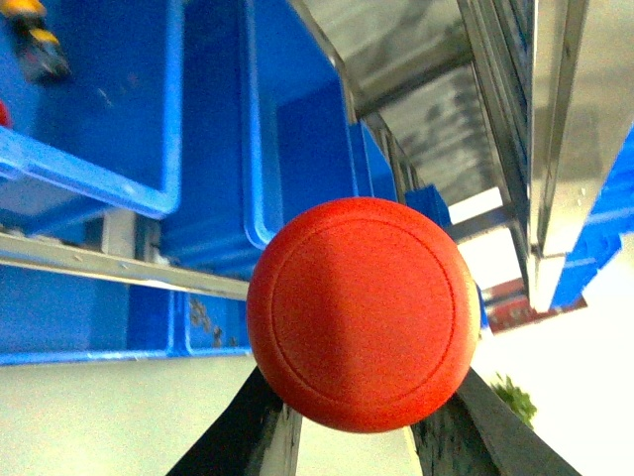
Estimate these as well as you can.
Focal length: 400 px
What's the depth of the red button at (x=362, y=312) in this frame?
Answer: Roughly 6.4 centimeters from the viewpoint.
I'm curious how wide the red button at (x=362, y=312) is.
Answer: roughly 3.8 centimeters
